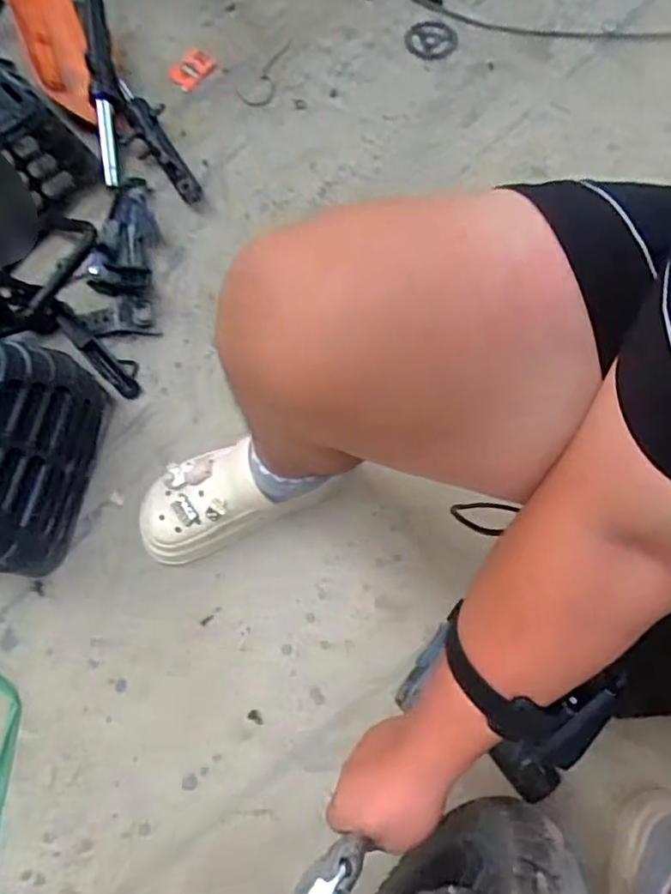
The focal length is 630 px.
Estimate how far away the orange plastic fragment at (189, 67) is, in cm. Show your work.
Edge pixels: (176, 85), (207, 54)
Actual size ≈ 7.2 cm
Size in the image = √((207 - 176)² + (85 - 54)²) = 44 px
Distance from the camera = focal length · actual size / size in the image = 630 · 7.2 / 44 = 103.1 cm
